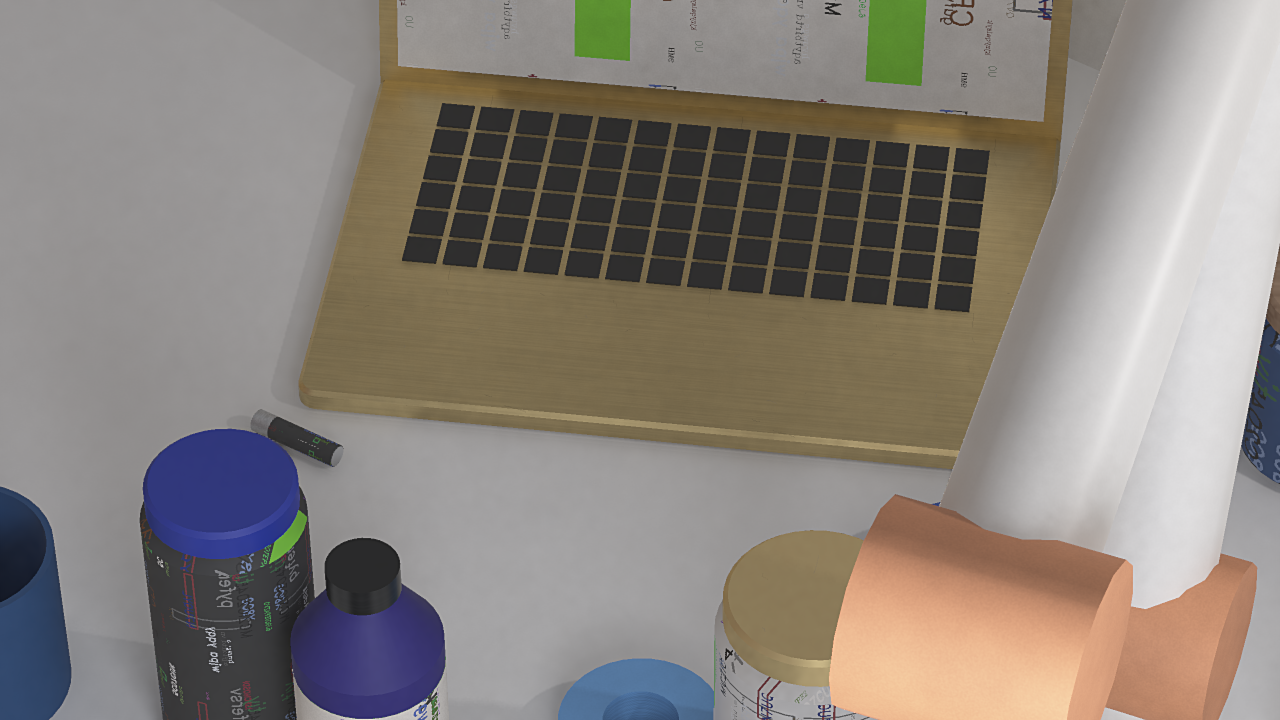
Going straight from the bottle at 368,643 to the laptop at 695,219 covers forty centimetres.
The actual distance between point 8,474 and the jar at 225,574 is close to twenty-five centimetres.
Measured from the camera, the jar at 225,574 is one hundred eighty-four centimetres away.
